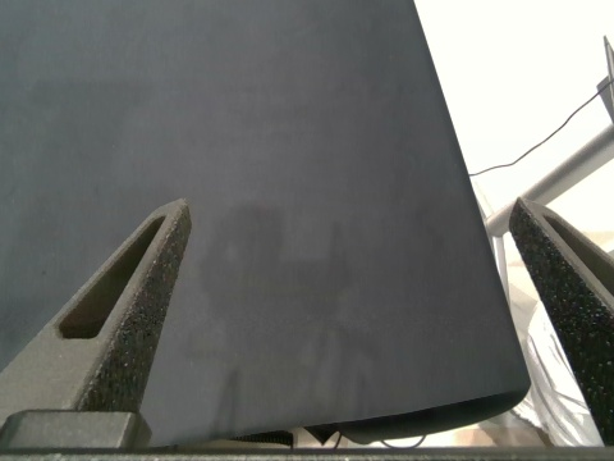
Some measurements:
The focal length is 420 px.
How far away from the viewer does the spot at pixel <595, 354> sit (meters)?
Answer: 0.086 m.
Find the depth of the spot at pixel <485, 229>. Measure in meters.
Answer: 0.404 m.
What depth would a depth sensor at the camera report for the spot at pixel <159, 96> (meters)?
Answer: 0.419 m.
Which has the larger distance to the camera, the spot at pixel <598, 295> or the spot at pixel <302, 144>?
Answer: The spot at pixel <302, 144>.
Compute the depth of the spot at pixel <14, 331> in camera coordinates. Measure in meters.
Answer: 0.322 m.
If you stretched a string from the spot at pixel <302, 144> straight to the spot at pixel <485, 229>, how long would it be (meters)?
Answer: 0.199 m.
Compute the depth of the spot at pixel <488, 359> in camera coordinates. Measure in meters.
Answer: 0.354 m.
